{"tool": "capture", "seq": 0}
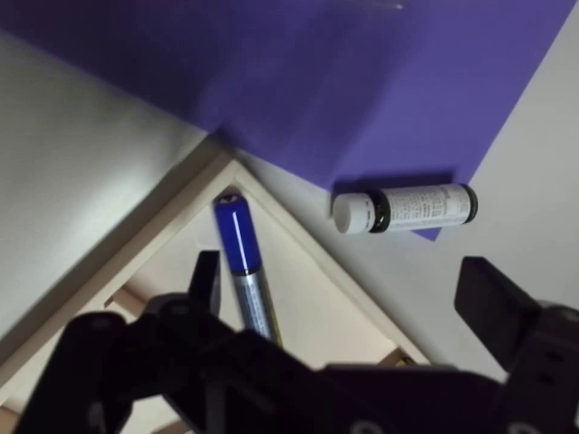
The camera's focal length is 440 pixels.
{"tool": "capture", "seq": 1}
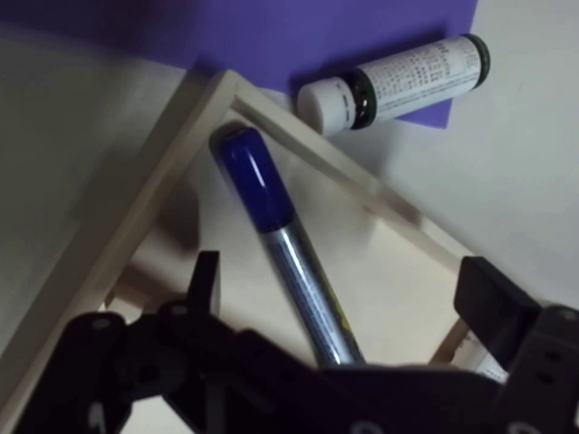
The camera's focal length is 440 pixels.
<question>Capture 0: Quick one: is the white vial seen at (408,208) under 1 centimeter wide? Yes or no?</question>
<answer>No</answer>
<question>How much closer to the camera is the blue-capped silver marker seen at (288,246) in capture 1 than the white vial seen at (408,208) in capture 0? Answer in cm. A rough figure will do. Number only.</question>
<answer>6</answer>
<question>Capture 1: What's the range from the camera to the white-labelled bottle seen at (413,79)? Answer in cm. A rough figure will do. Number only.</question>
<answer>17</answer>
